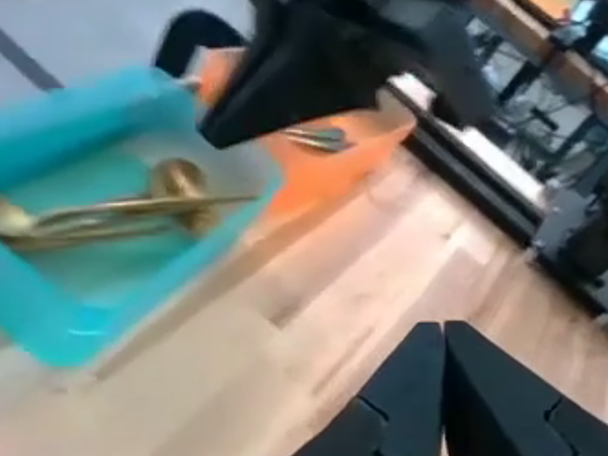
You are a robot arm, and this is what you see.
Q1. Find the distance between the surface at (495, 299) and the camera. (in inches) Reply in plain English.
A1. The camera is separated from the surface at (495, 299) by 21.5 inches.

Q2. How far does the surface at (390, 99) lie from the point of view of this shot? (in inches) Reply in plain English.
A2. The surface at (390, 99) lies at roughly 22.9 inches from the camera.

Q3. Between the surface at (455, 218) and the surface at (477, 105), which is further from where the shot was taken? Reply in plain English.
A3. Of the pair the surface at (477, 105) and the surface at (455, 218), the one farther out is the surface at (455, 218).

Q4. What is the depth value of the surface at (17, 304)? (in inches) Reply in plain English.
A4. The camera depth at the surface at (17, 304) is 11.6 inches.

